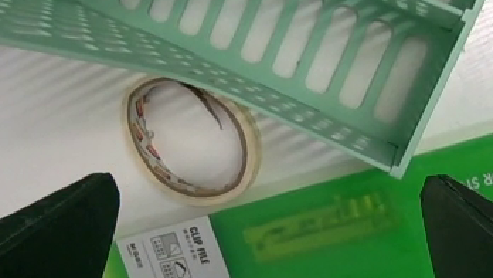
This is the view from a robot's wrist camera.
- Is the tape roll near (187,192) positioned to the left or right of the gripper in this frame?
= left
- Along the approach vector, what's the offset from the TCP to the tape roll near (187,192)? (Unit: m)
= 0.118
